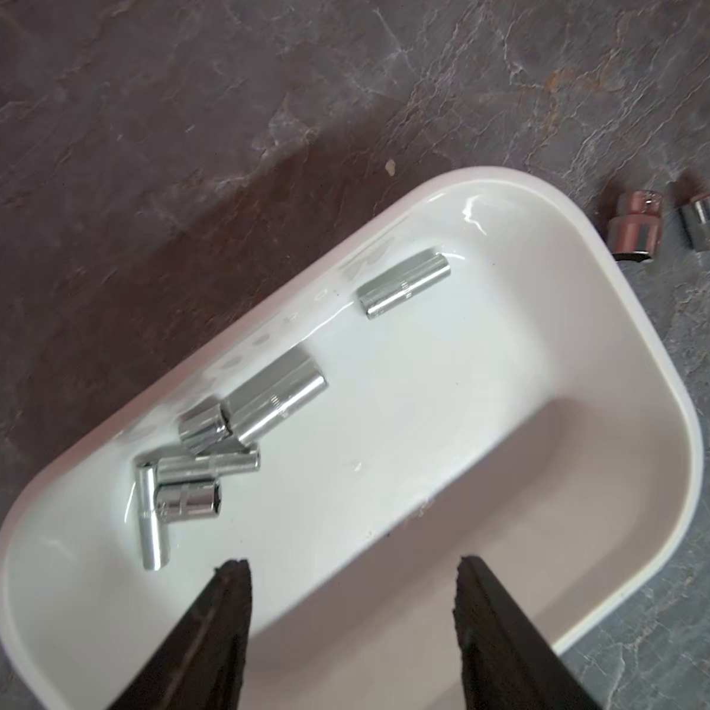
Prompt: Approach-axis distance from fingertips to the storage box at (x=588, y=344), please. Report lengths in centimeters.
Response: 9.9

Prompt: Does pointing the jaws straight at the storage box at (x=588, y=344) require an upward or a downward shift in the gripper camera image?
Response: up

Prompt: How far across, left or right, is the storage box at (x=588, y=344) from the jaws? Report lengths in centimeters. Positive means left.
Response: -10.6

